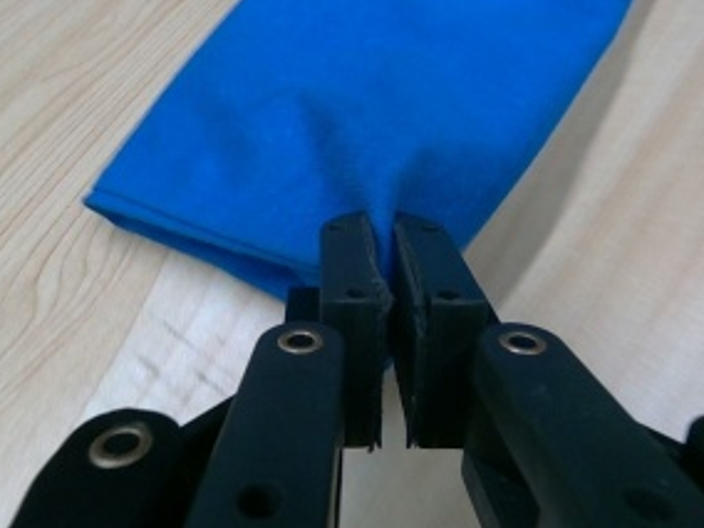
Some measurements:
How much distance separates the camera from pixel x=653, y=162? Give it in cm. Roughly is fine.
14
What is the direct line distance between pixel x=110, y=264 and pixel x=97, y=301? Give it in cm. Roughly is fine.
1
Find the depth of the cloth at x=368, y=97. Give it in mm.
164
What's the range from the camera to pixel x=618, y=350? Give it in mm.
120
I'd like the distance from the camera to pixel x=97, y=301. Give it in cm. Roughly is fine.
15
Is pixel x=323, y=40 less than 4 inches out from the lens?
No.
